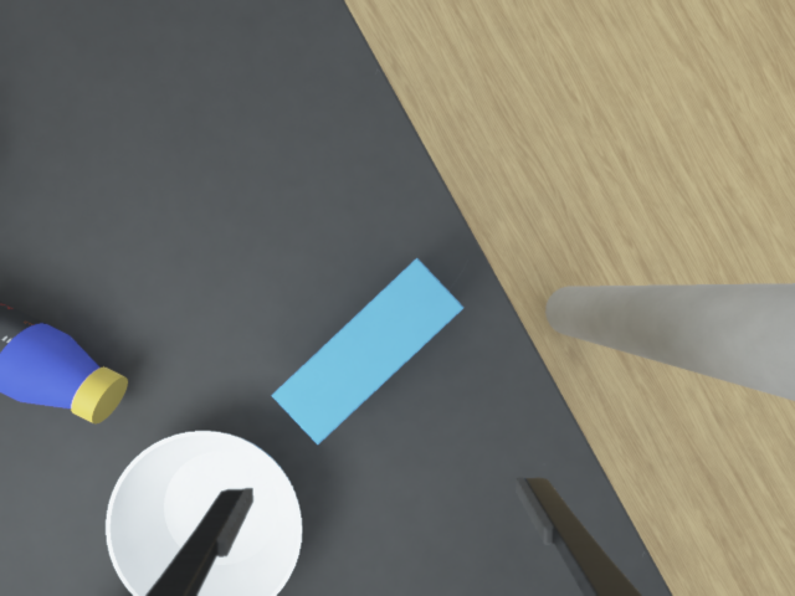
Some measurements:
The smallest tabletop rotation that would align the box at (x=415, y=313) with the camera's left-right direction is 43 deg.
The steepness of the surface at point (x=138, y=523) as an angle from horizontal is 55 deg.
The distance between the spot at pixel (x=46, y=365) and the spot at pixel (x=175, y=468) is 9.5cm.
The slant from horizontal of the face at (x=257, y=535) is 0 deg.
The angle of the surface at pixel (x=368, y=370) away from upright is 90 deg.
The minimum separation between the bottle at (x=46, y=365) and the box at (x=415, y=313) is 9.4cm.
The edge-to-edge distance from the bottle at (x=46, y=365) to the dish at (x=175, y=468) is 3.2cm.
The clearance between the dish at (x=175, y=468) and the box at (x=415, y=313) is 3.0cm.
